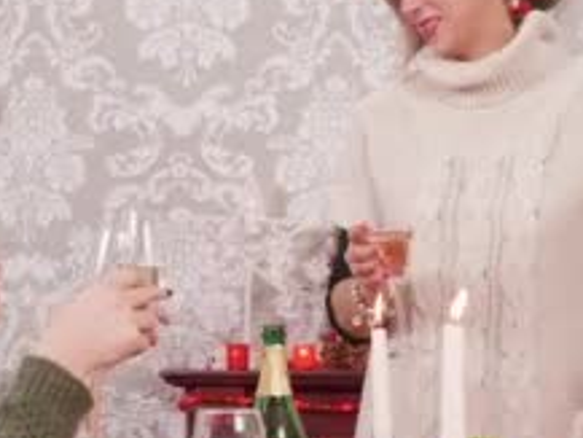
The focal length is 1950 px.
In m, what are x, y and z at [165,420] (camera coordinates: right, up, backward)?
(-0.33, -0.53, -5.19)

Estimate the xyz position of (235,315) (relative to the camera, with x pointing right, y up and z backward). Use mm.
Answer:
(-150, -258, -5210)

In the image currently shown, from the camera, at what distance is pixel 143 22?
5.31 metres

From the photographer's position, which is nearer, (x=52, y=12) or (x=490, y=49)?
(x=490, y=49)

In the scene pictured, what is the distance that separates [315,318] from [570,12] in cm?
106

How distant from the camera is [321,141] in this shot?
524cm

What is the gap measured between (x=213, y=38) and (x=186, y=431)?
1.30 metres

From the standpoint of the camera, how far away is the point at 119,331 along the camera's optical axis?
2.05m

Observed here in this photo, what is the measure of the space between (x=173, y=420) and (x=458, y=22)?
2.17 meters

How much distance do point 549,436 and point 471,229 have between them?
14.8 inches

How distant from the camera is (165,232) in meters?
5.26

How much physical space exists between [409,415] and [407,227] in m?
0.32

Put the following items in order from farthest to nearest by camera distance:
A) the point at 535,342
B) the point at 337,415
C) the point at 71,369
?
the point at 337,415, the point at 535,342, the point at 71,369

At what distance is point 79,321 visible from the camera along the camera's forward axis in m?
2.03

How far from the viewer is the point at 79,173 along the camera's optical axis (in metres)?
5.33

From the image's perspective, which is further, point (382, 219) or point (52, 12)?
point (52, 12)

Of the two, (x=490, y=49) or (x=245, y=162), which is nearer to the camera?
(x=490, y=49)

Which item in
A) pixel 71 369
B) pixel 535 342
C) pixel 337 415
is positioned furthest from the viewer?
pixel 337 415

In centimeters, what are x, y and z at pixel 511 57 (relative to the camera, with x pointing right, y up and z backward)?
(37, 27, -330)

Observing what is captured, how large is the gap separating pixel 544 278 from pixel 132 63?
230 cm

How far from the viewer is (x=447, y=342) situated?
6.95 ft

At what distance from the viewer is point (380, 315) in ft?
8.23

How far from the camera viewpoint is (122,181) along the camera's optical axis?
5.31 metres
